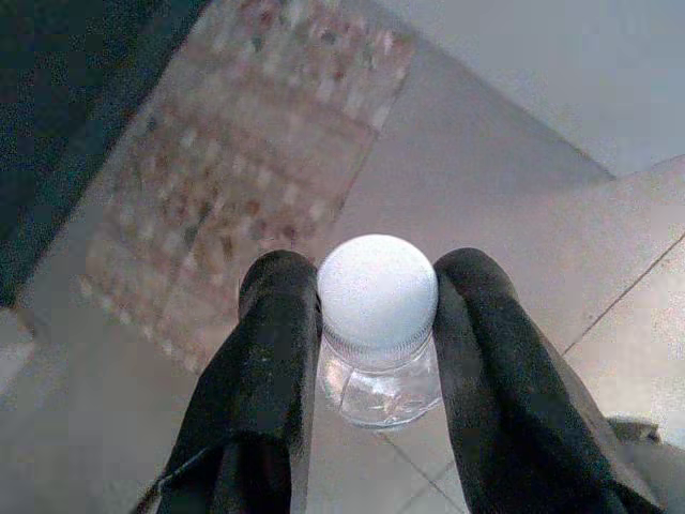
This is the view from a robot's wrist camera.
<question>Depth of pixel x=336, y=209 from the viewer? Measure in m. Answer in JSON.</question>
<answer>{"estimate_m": 0.662}</answer>
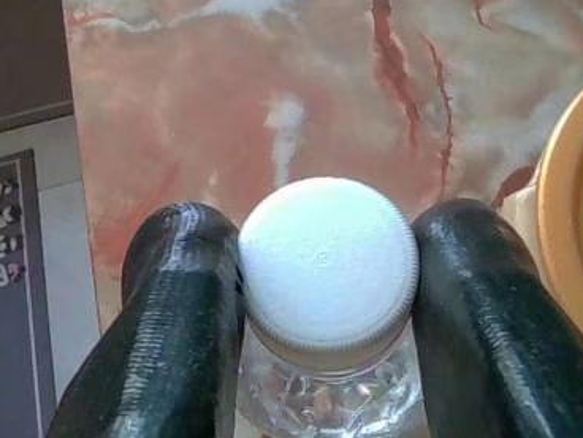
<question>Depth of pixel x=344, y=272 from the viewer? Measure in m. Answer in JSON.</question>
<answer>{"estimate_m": 0.093}</answer>
